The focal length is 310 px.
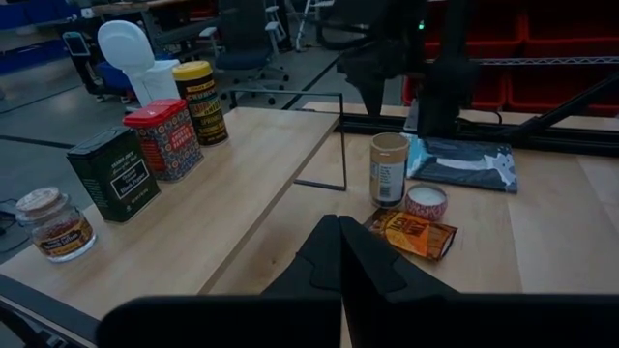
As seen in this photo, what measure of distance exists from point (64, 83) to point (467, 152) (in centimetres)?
542.7

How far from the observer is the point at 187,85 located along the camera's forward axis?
39.1cm

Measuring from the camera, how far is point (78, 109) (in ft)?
11.333

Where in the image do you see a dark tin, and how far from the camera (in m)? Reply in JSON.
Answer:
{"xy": [114, 174], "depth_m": 0.296}

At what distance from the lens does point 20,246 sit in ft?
5.463

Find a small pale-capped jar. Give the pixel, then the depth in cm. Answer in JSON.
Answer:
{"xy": [55, 224], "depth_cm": 26.4}

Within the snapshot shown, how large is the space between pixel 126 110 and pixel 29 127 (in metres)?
1.030

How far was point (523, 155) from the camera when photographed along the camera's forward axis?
0.604 metres

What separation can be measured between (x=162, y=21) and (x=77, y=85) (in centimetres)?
202.4

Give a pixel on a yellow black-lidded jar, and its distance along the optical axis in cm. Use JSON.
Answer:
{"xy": [201, 101], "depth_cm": 40.6}

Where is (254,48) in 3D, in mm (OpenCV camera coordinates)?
(-546, -1234, 3000)

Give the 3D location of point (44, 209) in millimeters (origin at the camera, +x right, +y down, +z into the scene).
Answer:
(-222, 27, 257)

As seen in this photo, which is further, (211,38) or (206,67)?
(211,38)

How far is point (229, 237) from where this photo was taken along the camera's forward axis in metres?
0.288

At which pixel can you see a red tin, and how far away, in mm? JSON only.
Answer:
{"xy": [165, 138], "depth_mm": 346}

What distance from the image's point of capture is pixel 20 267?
0.278 m

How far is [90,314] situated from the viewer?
0.231m

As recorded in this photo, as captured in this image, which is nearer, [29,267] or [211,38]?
[29,267]

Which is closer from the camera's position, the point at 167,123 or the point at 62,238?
the point at 62,238

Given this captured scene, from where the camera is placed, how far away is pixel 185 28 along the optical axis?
314.7 cm

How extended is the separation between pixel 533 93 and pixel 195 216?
6.749 feet
